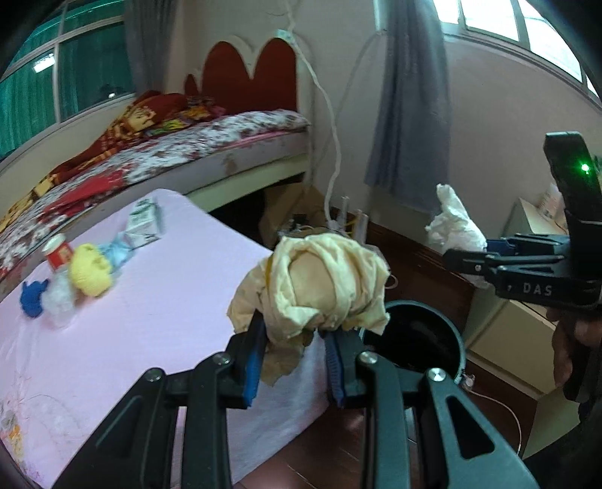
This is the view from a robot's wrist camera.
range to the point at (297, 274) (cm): 9
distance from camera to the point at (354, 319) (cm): 10
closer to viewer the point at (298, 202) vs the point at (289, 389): point at (289, 389)
